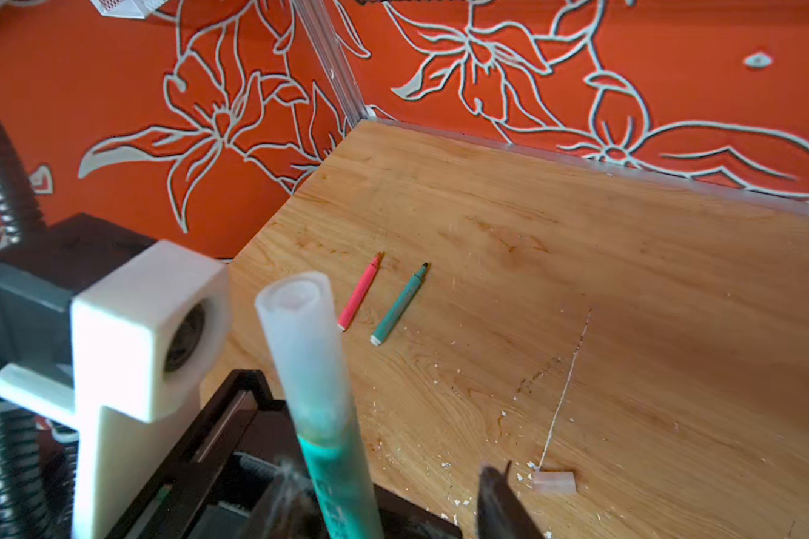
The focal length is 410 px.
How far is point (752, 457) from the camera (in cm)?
32.7
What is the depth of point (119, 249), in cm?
10.2
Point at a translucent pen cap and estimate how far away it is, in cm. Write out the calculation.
Location: (304, 347)
Endpoints: (287, 278), (339, 437)
Size in pixels = sqrt((339 - 287)^2 + (437 - 278)^2) = 167 px
True size: about 3.8 cm
Depth = focal length * true size / size in pixels = 410 * 3.8 / 167 = 9.3 cm
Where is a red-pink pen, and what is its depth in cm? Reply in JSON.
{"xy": [359, 291], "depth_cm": 56.0}
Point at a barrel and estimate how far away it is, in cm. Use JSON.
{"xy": [341, 497], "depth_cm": 10.5}
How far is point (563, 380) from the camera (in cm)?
41.1
